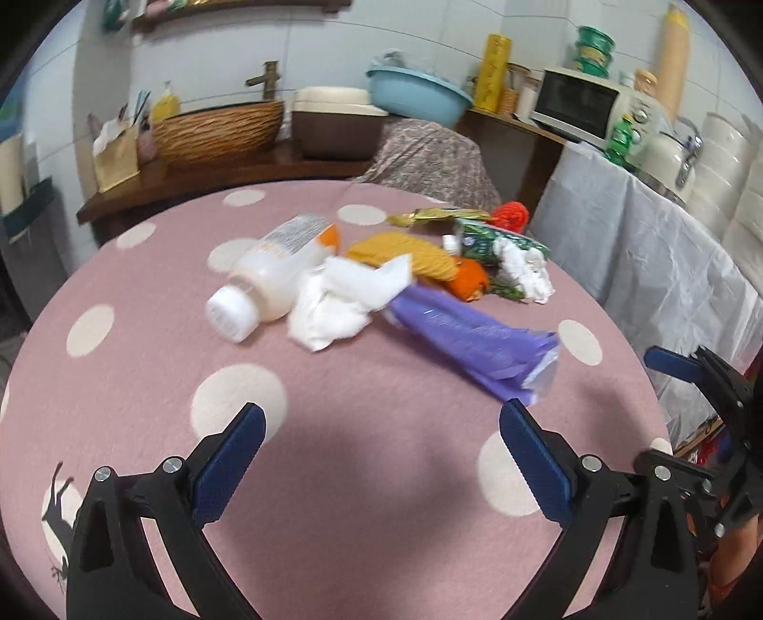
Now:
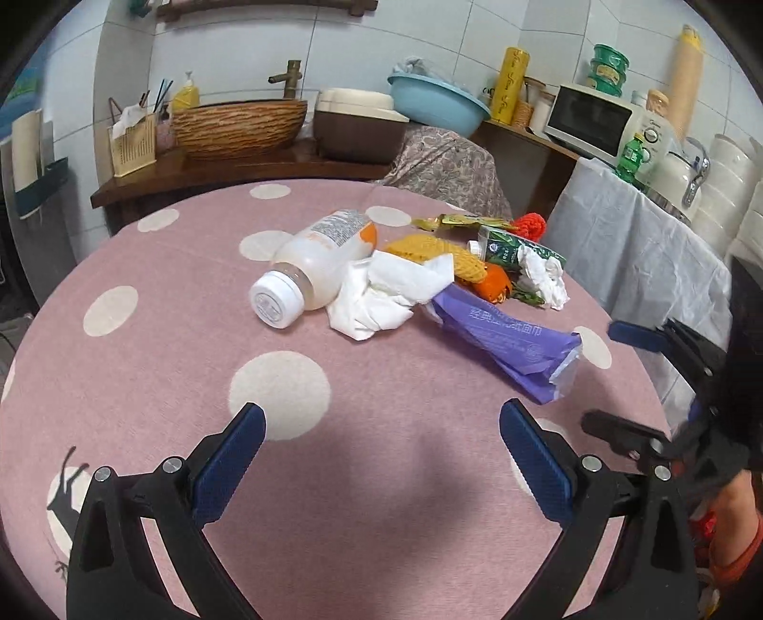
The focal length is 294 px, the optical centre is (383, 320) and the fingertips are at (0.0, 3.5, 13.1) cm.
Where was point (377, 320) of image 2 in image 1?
[332, 329]
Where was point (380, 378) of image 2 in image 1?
[339, 389]
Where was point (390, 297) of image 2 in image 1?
[347, 304]
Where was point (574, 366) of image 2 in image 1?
[553, 368]
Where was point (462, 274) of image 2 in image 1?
[430, 273]
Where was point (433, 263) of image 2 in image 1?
[388, 266]
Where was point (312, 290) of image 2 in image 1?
[267, 301]
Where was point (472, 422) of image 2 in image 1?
[438, 432]
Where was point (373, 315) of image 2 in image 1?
[328, 324]
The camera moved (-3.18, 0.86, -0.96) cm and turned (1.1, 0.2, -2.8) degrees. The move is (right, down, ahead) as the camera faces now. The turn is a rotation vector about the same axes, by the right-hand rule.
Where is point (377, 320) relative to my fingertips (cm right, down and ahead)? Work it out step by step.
Match in image 1: (332, 329)
Lens distortion: small
Corrected for the turn = (332, 329) rotated by (-1.1, -0.2, 2.8) degrees = (330, 332)
Disparity in x = 330 - 377 = -47 px
Pixels from centre = 330 - 383 = -53 px
Depth = (focal length × move right - pixels from centre × move ahead) / disparity = (294 × (-3.18) - (-53) × (-0.96)) / (-47) = (-934.92 - 50.88) / (-47) = -985.8 / (-47) = 21.0 cm
Right of the camera = (x - centre x) × depth / focal length = (377 - 383) × 21.0 / 294 = -0.4 cm
Down from the camera = (y - centre y) × depth / focal length = (320 - 320) × 21.0 / 294 = 0.0 cm
From the fingertips = (right, down, depth) - fingertips = (-0.4, 0.0, 21.0) - (0.0, 3.5, 13.1) = (-0.4, -3.5, 7.9) cm
Between the fingers? no
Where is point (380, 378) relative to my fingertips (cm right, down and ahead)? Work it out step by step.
Match in image 1: (339, 389)
Lens distortion: small
Corrected for the turn = (339, 389) rotated by (-1.1, -0.2, 2.8) degrees = (334, 393)
Disparity in x = 334 - 380 = -46 px
Pixels from centre = 334 - 383 = -49 px
Depth = (focal length × move right - pixels from centre × move ahead) / disparity = (294 × (-3.18) - (-49) × (-0.96)) / (-46) = (-934.92 - 47.04) / (-46) = -981.96 / (-46) = 21.3 cm
Right of the camera = (x - centre x) × depth / focal length = (380 - 383) × 21.3 / 294 = -0.2 cm
Down from the camera = (y - centre y) × depth / focal length = (378 - 320) × 21.3 / 294 = 4.2 cm
From the fingertips = (right, down, depth) - fingertips = (-0.2, 4.2, 21.3) - (0.0, 3.5, 13.1) = (-0.2, 0.7, 8.2) cm
Between the fingers? no
